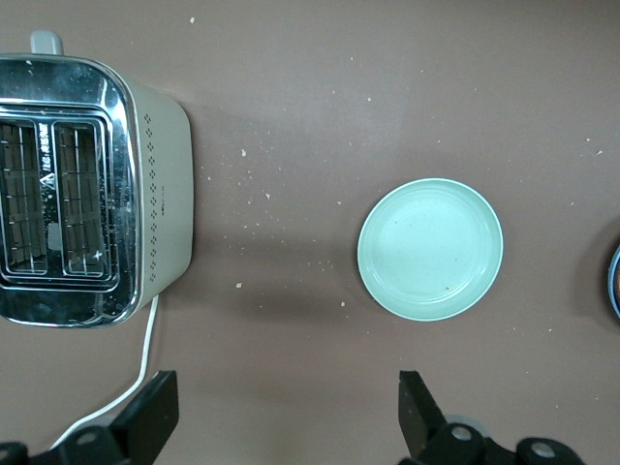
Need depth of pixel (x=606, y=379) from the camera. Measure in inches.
22.4in

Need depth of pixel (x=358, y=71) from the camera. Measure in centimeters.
48.7cm

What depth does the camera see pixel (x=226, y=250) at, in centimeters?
52.9cm

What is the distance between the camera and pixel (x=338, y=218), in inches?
20.6in

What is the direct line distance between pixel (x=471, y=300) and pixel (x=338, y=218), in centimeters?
22.2cm

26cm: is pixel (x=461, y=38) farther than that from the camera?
yes

